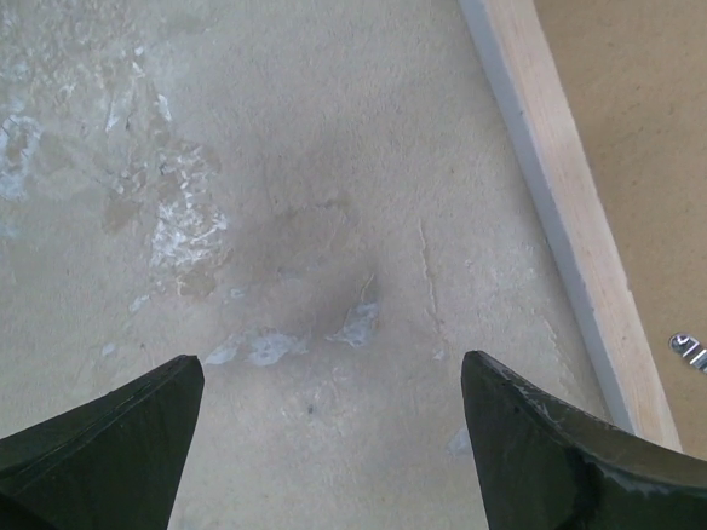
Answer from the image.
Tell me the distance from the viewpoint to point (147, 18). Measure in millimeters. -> 171
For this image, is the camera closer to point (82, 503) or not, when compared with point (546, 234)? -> Yes
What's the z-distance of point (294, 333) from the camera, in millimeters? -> 198
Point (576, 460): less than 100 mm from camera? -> Yes
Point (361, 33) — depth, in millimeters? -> 174
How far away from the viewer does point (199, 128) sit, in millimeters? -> 180
